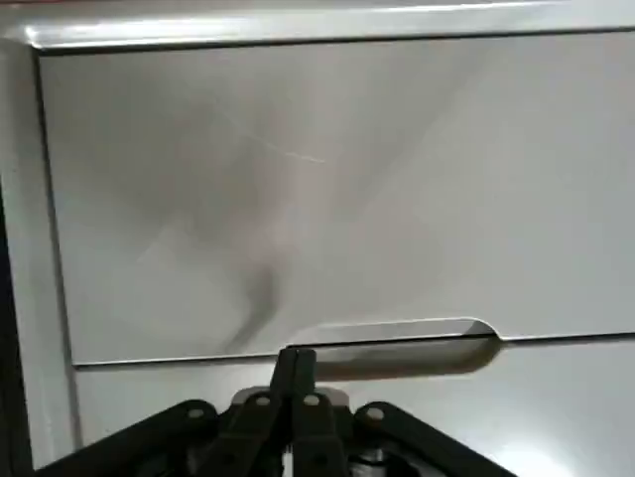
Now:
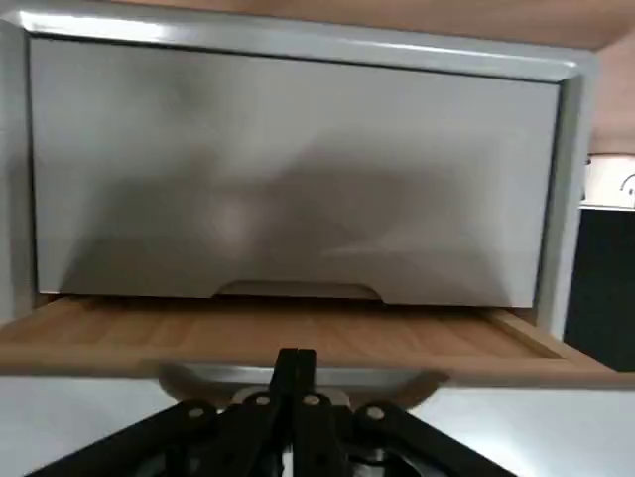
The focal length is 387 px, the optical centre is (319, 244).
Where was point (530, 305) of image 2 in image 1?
out of view
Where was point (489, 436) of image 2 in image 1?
out of view
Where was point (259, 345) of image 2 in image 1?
hidden
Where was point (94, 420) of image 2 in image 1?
out of view
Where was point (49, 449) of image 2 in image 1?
out of view
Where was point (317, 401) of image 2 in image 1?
on the gripper
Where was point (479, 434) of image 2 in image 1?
out of view
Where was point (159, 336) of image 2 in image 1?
hidden
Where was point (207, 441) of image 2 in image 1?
on the gripper
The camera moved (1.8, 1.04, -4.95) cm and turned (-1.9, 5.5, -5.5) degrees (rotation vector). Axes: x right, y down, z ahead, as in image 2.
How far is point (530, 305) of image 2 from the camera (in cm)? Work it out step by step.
Match in image 1: out of view, so can't triangulate
Depth by eye ~ 24.9 cm
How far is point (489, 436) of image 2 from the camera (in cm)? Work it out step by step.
Match in image 1: out of view, so can't triangulate
Depth by eye ~ 15.4 cm
